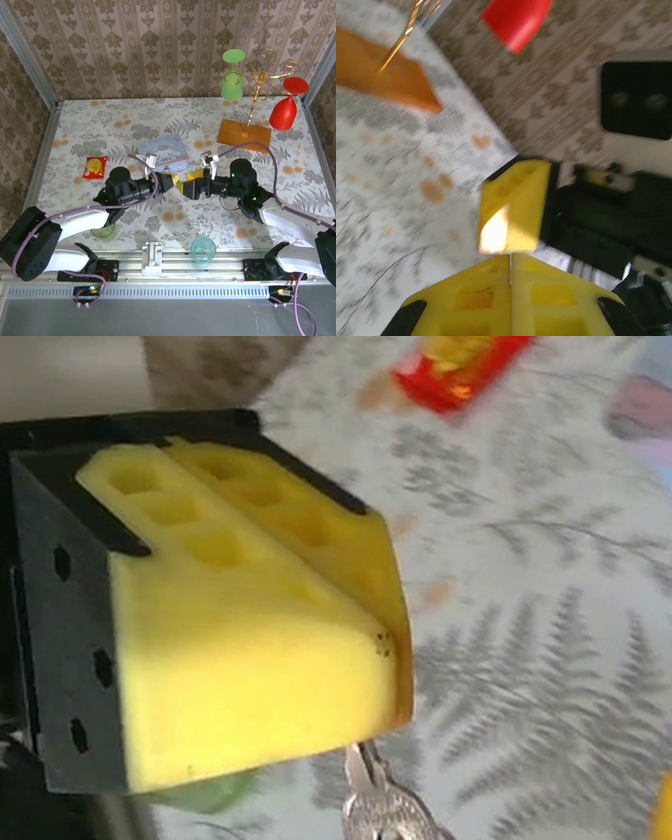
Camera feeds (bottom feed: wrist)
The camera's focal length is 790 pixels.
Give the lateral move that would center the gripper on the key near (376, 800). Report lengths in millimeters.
Right 13 millimeters
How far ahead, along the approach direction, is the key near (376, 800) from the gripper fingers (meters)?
0.011 meters
